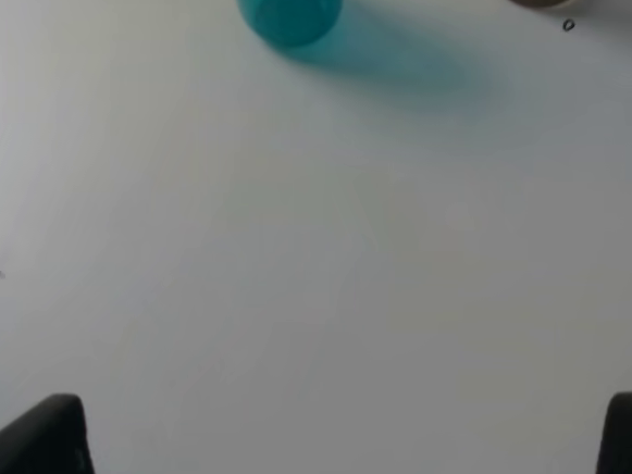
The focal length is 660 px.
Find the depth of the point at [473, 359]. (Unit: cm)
The depth is 35.4 cm.

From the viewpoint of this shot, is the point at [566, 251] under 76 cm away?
Yes

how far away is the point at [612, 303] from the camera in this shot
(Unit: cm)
Estimated at 36.4 cm.

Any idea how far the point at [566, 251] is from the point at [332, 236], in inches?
About 5.1 in, straight-line.

